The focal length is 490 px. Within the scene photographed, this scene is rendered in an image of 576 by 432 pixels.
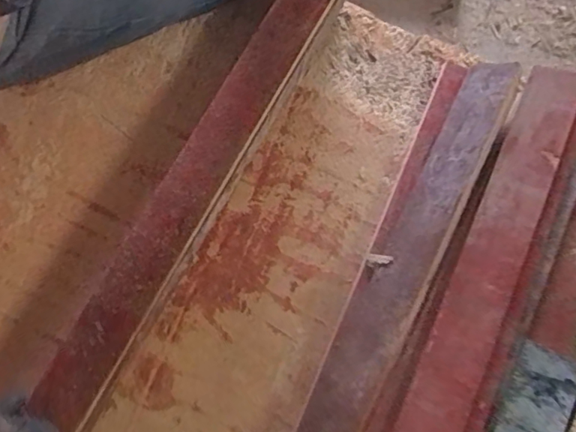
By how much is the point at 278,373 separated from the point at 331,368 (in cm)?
5.2

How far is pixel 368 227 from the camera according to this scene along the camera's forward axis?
50.3 cm

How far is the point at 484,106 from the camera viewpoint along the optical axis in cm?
49.8

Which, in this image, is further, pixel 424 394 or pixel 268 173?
pixel 268 173

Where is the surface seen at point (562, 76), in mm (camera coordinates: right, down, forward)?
(264, -137, 507)

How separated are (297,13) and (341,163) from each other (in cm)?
15.5

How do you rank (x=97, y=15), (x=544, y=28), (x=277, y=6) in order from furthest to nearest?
1. (x=544, y=28)
2. (x=277, y=6)
3. (x=97, y=15)

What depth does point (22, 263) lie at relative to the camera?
0.452m

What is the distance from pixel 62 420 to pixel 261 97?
0.321 meters

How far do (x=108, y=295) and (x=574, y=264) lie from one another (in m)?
0.418

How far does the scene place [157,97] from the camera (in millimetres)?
503

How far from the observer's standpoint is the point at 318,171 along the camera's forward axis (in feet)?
1.679

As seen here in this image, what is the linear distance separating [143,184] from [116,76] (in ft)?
0.407

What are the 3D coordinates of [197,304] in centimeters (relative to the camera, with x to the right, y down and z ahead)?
(-8.7, 8.4, 46.5)

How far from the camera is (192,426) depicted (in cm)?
44.7

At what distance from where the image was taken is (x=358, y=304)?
1.531 ft

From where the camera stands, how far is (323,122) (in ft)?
1.716

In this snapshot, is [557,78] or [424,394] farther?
[557,78]

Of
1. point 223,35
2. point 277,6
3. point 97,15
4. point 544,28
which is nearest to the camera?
point 97,15

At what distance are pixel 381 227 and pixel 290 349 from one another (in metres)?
0.147

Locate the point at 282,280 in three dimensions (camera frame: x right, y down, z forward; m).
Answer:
(-0.007, 0.062, 0.483)

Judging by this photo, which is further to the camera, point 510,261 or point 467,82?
point 467,82

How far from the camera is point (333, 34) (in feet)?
1.797
